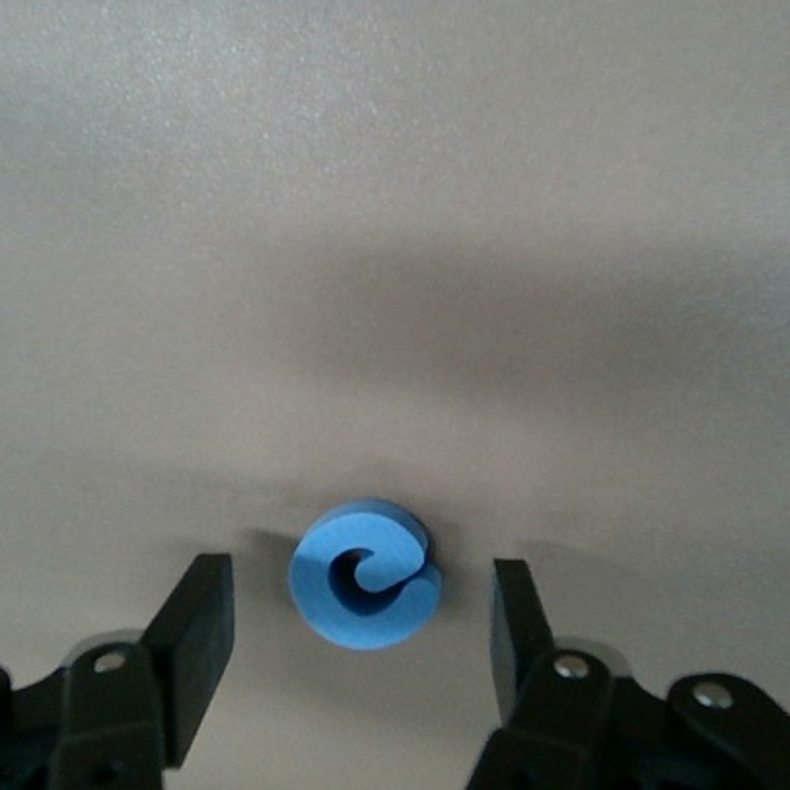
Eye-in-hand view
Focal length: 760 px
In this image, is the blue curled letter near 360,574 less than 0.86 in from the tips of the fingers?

Yes

